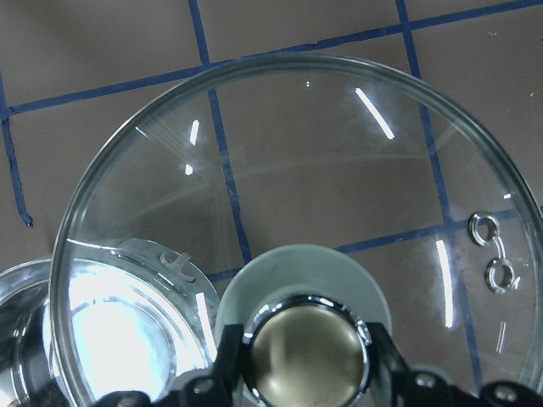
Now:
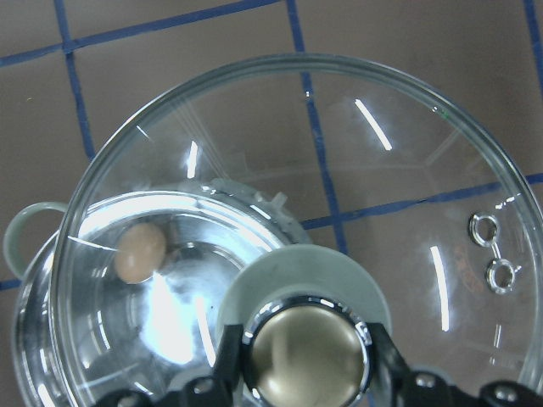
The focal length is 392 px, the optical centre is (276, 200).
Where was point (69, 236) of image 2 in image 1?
moved
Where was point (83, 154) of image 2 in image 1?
[16, 212]
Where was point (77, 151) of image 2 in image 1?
[10, 209]
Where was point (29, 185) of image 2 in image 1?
out of view
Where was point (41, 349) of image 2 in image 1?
out of view
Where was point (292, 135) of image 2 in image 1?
[209, 193]
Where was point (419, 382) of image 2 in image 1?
on the gripper
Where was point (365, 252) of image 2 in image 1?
hidden
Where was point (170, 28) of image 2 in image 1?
[98, 97]
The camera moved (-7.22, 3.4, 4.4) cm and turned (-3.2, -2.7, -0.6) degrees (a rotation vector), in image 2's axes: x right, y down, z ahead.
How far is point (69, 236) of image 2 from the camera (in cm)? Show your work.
In image 1: it moved, so can't triangulate
Depth: about 21.7 cm
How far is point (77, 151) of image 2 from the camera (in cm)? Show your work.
In image 1: (10, 209)
Lens distortion: small
With the camera's turn undone = (10, 209) rotated by (3.2, 2.7, 0.6) degrees = (36, 185)
Shift in x = 36 - 77 = -41 px
Pixels from centre = 36 - 276 = -240 px
Depth = (focal length * move right - pixels from centre * move ahead) / shift = (392 * (-7.22) - (-240) * 4.4) / (-41) = (-2830.24 - (-1056)) / (-41) = -1774.24 / (-41) = 43.3 cm
